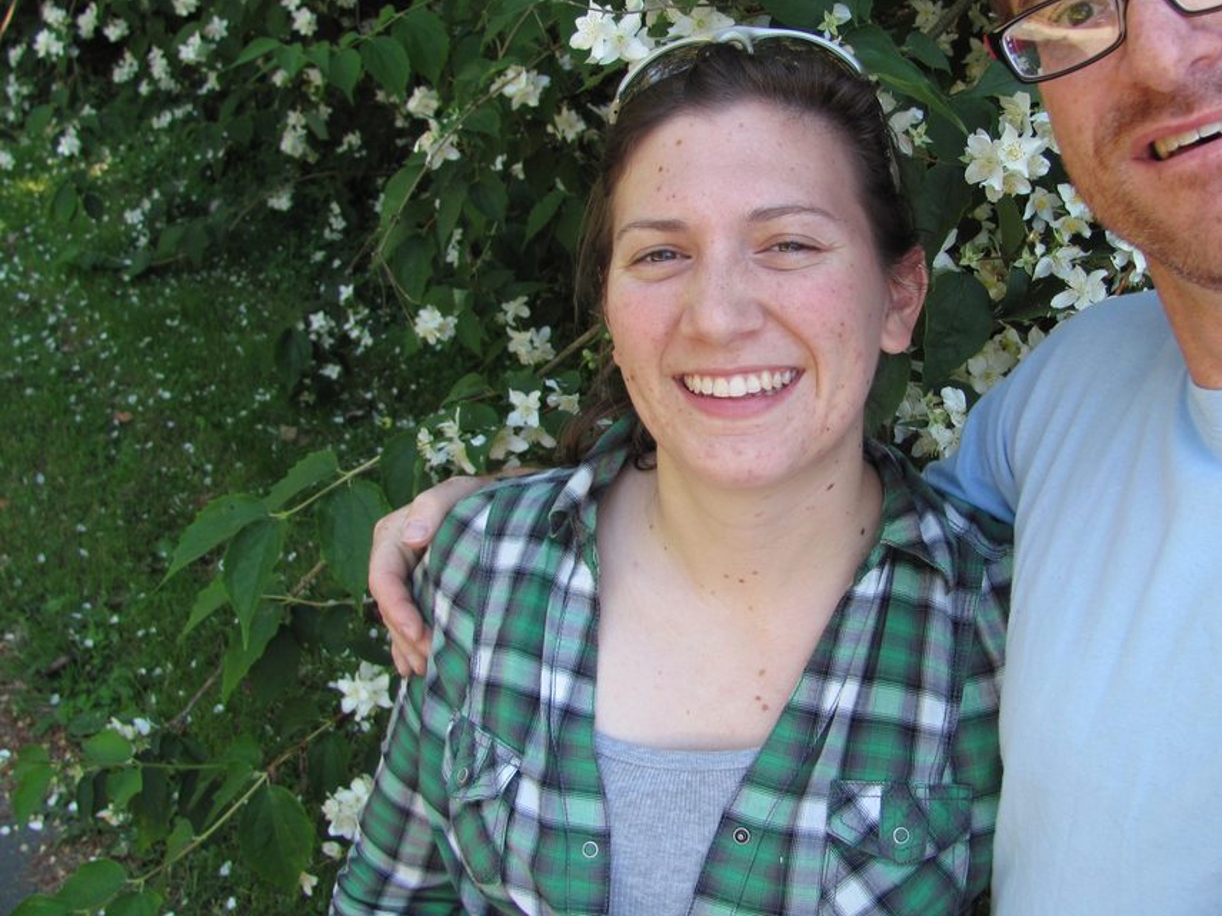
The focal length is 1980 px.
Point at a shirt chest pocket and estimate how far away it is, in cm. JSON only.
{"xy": [480, 802], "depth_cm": 91.7}
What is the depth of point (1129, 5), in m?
0.787
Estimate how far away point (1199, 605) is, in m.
0.762
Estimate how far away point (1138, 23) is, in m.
0.782
